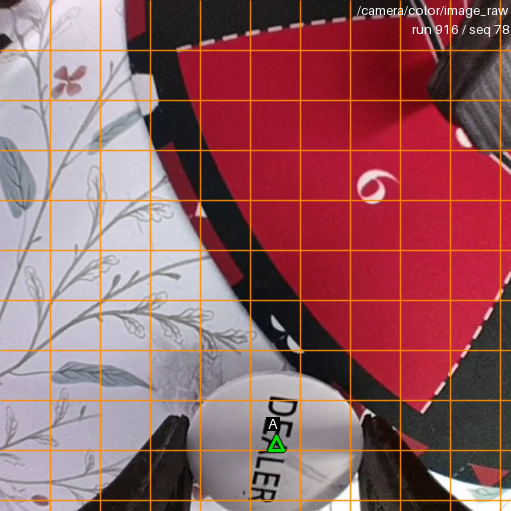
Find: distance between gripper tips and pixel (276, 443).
around 10 millimeters

